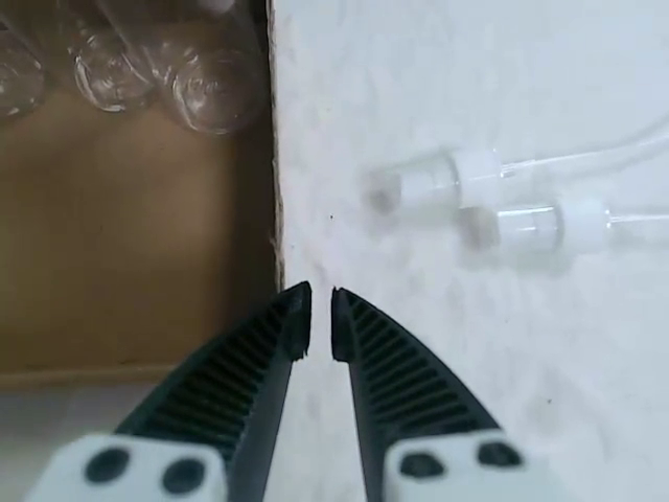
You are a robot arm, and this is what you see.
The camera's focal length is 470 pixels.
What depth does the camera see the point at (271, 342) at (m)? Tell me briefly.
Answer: Looking through the camera, the point at (271, 342) is about 0.111 m away.
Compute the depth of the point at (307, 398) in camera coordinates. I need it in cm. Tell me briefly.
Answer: The camera is separated from the point at (307, 398) by 17.6 cm.
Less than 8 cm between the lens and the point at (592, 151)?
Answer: no
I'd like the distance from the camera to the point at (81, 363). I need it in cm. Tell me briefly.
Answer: Measured from the camera, the point at (81, 363) is 17.9 cm away.
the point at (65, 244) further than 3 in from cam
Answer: yes
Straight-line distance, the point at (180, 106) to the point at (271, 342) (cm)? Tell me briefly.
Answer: The point at (271, 342) lies at a distance from the point at (180, 106) of about 14.1 cm.
